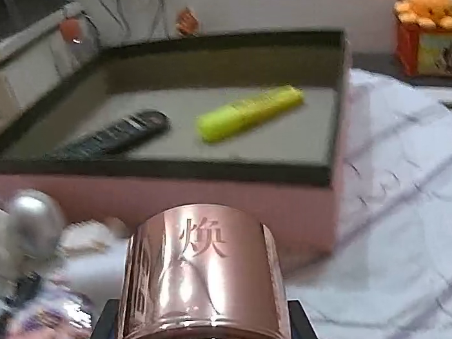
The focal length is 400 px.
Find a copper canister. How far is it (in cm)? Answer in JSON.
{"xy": [202, 312], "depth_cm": 8.4}
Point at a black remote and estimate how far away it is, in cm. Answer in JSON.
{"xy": [131, 131], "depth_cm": 33.4}
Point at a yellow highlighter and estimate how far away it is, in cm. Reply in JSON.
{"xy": [231, 119], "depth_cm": 31.8}
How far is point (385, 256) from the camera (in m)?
0.20
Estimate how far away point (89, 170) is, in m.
0.24
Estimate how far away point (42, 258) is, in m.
0.25
